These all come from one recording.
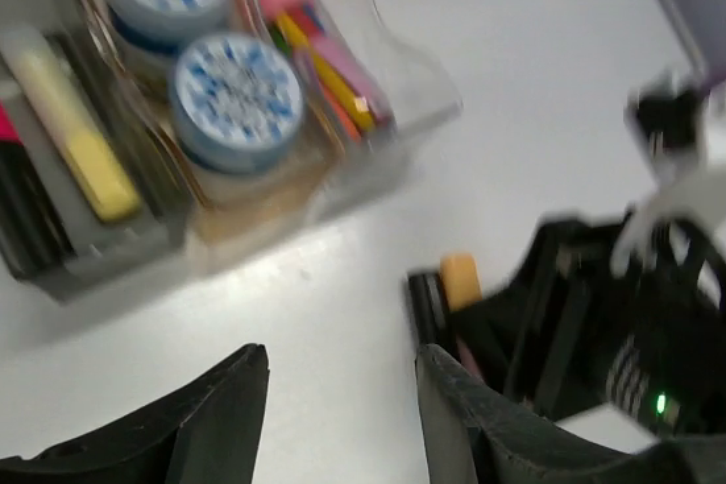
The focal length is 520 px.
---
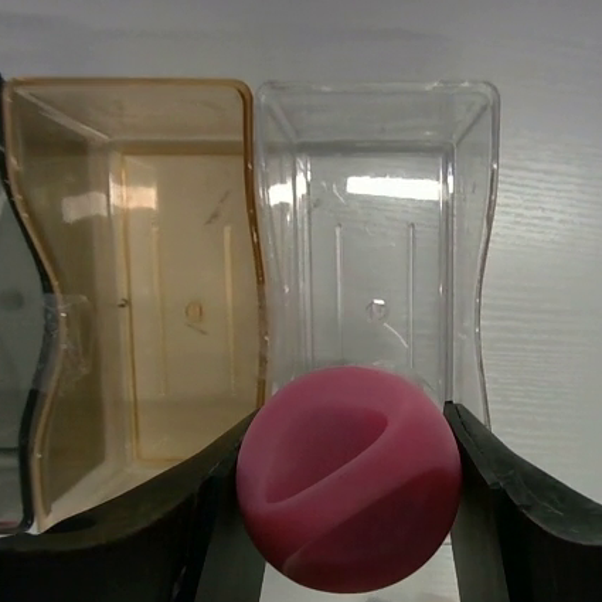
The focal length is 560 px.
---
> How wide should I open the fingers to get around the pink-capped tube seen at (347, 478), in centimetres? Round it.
4 centimetres
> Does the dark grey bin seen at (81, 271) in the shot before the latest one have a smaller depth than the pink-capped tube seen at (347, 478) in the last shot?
Nope
